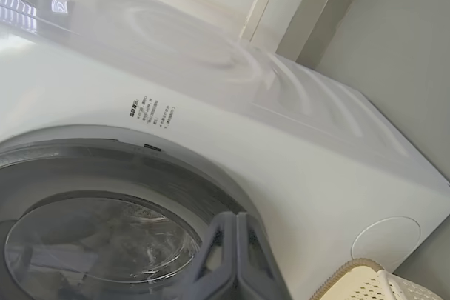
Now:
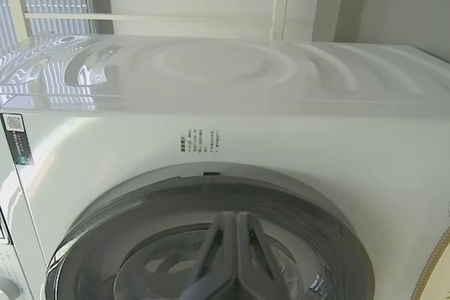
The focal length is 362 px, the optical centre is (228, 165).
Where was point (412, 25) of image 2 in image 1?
[367, 73]
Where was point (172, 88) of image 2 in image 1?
[137, 48]
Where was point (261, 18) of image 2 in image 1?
[236, 14]
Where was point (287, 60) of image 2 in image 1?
[254, 63]
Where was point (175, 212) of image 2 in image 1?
[102, 174]
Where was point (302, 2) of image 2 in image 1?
[278, 14]
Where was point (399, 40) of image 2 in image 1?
[351, 82]
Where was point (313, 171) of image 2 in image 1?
[249, 176]
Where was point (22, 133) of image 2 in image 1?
out of view
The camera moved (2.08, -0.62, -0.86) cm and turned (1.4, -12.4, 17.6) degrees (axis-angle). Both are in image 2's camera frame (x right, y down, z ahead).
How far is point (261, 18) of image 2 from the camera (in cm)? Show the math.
Same point in image 1: (236, 14)
Lens distortion: small
With the camera's turn undone = (236, 14) rotated by (-1.4, 12.4, -17.6) degrees = (269, 15)
Disparity in x = 269 − 261 = 8 px, too small to triangulate
Estimated depth ≈ 114.5 cm
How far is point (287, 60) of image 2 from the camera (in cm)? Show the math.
Same point in image 1: (254, 63)
Lens distortion: small
With the camera's turn undone = (254, 63) rotated by (-1.4, 12.4, -17.6) degrees = (301, 54)
Disparity in x = 301 − 287 = 14 px
Pixels from centre = 301 − 228 = 73 px
Depth = (focal length × move right − pixels from centre × move ahead) / disparity = (362 × 2.08 − 73 × (-0.86)) / 14 = (752.96 − (-62.78)) / 14 = 815.74 / 14 = 58.3 cm
